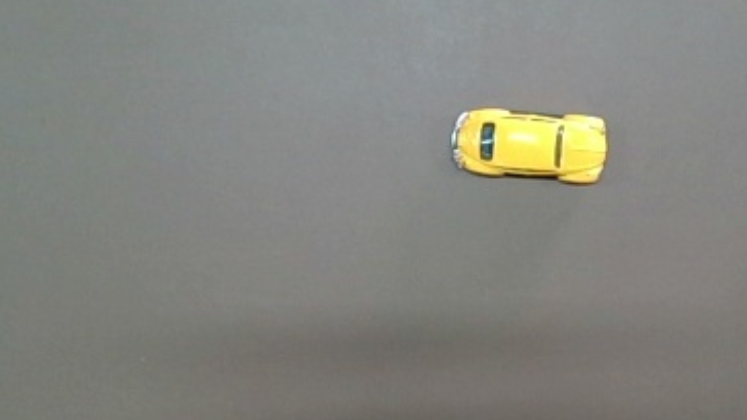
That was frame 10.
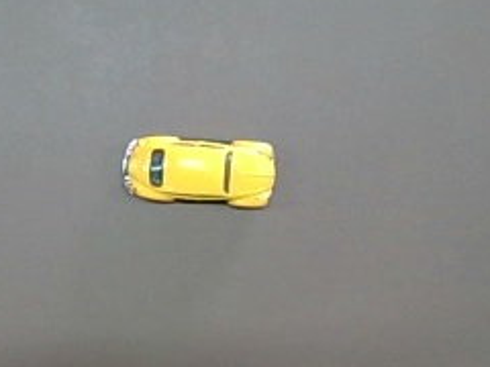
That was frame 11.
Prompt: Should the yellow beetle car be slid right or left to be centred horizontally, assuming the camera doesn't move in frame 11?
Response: right

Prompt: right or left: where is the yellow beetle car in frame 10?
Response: right

